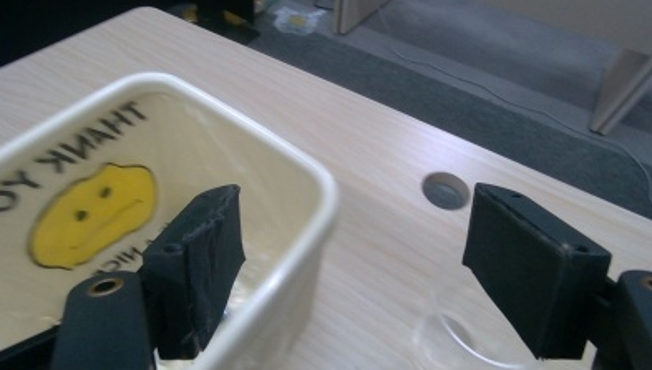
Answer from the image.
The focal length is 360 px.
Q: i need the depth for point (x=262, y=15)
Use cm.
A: 178.3
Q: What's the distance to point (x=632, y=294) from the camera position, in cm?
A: 6.0
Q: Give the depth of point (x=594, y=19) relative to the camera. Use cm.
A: 120.6
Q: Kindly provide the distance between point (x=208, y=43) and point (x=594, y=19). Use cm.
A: 132.9
